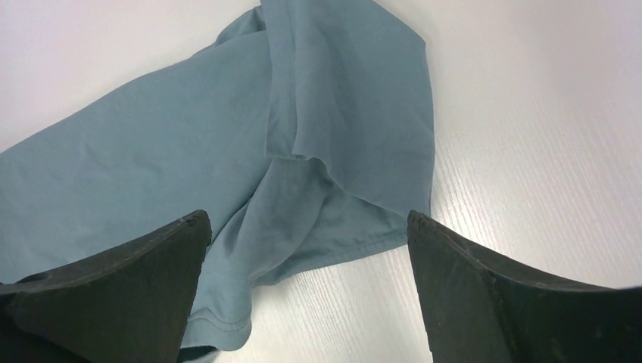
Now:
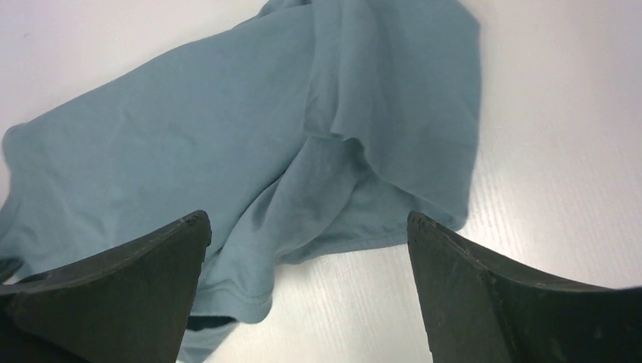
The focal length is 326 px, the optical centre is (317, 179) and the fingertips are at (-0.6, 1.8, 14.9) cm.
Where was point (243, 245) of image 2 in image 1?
[217, 272]
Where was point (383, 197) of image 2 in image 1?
[351, 211]
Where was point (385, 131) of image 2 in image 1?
[347, 148]
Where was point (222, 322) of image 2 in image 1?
[203, 352]
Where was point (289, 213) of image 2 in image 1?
[259, 236]
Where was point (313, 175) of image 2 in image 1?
[281, 195]
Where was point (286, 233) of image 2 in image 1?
[259, 256]
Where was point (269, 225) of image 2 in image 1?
[241, 250]
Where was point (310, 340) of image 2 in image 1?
[293, 360]
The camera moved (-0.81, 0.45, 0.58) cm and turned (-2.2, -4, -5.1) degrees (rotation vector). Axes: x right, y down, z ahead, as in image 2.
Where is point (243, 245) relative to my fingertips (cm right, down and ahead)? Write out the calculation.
Same point in image 1: (217, 272)
Lens distortion: small
With the camera's turn undone = (217, 272) rotated by (2.2, 4, 5.1) degrees = (235, 249)
Parallax in x = 235 − 243 = -8 px, too small to triangulate
Depth by eye ≈ 24.1 cm
Right of the camera = (x − centre x) × depth ÷ focal length = (243 − 317) × 24.1 ÷ 326 = -5.5 cm
Down from the camera = (y − centre y) × depth ÷ focal length = (245 − 179) × 24.1 ÷ 326 = 4.9 cm
Offset = (right, down, depth) − fingertips = (-5.5, 4.9, 24.1) − (-0.6, 1.8, 14.9) = (-4.9, 3.1, 9.2) cm
Is that point where the fingertips would close? no
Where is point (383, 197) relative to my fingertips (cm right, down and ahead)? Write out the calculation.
Same point in image 1: (351, 211)
Lens distortion: small
With the camera's turn undone = (351, 211) rotated by (2.2, 4, 5.1) degrees = (372, 203)
Parallax in x = 372 − 383 = -11 px
Pixels from centre = 372 − 317 = 55 px
Depth = (focal length × move right − pixels from centre × move ahead) ÷ parallax = (326 × (-0.81) − 55 × 0.58) ÷ (-11) = (-264.06 − 31.9) ÷ (-11) = -295.96 ÷ (-11) = 26.9 cm
Right of the camera = (x − centre x) × depth ÷ focal length = (383 − 317) × 26.9 ÷ 326 = 5.4 cm
Down from the camera = (y − centre y) × depth ÷ focal length = (197 − 179) × 26.9 ÷ 326 = 1.5 cm
Offset = (right, down, depth) − fingertips = (5.4, 1.5, 26.9) − (-0.6, 1.8, 14.9) = (6.0, -0.3, 12.0) cm
Is that point where the fingertips would close? no
